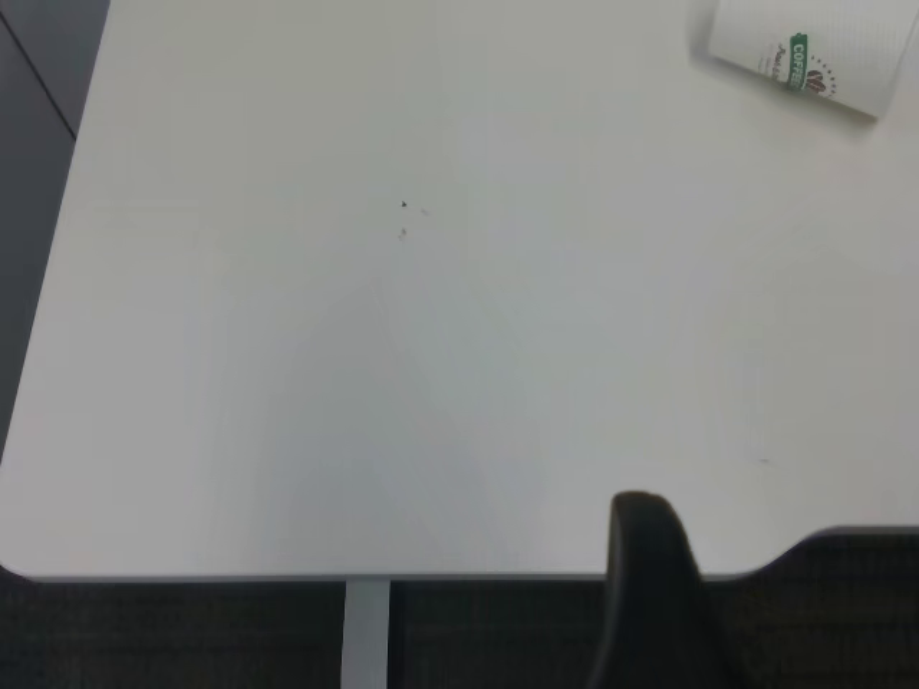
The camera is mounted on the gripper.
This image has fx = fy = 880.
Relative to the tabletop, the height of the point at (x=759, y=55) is 35 millimetres.
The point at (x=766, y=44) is 45 millimetres above the tabletop.
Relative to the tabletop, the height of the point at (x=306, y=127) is 0 millimetres.
